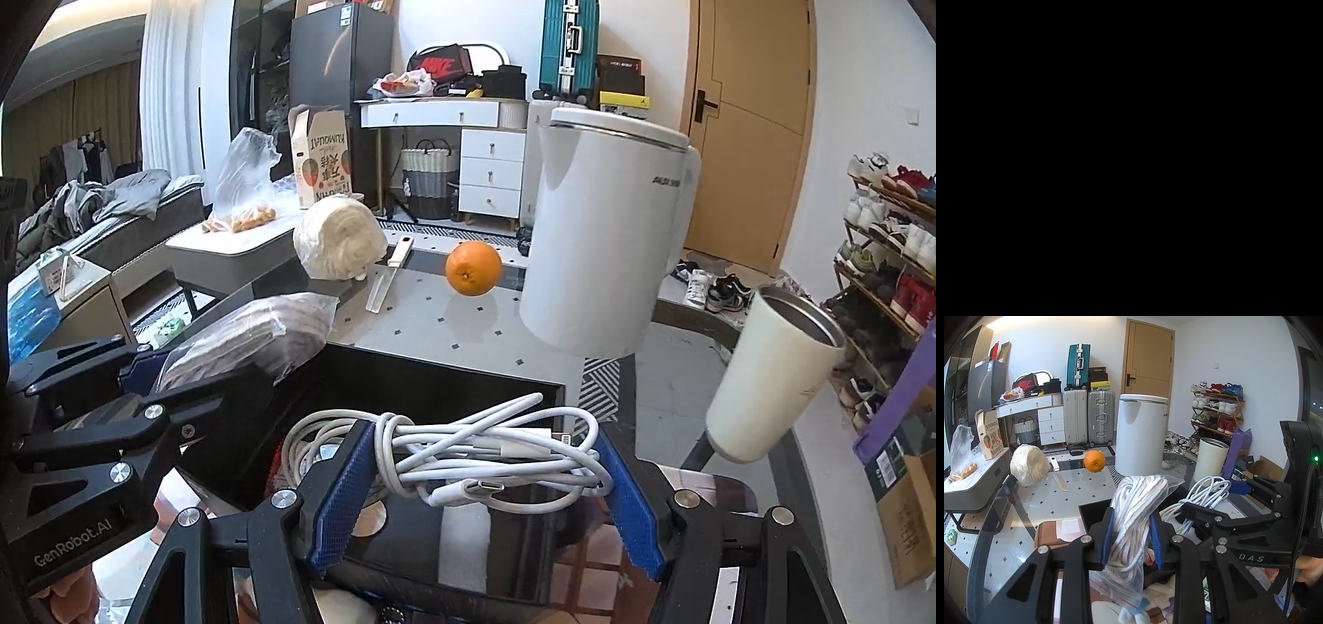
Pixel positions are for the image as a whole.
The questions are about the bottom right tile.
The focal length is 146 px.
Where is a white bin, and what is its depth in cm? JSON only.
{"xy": [1140, 434], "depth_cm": 35.3}
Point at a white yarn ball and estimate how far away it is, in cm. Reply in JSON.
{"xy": [1029, 465], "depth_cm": 30.4}
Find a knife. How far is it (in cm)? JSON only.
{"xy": [1058, 474], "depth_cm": 38.6}
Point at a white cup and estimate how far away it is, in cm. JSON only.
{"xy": [1210, 458], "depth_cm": 32.9}
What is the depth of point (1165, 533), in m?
0.09
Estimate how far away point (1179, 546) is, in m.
0.07
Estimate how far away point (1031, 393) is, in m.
1.29
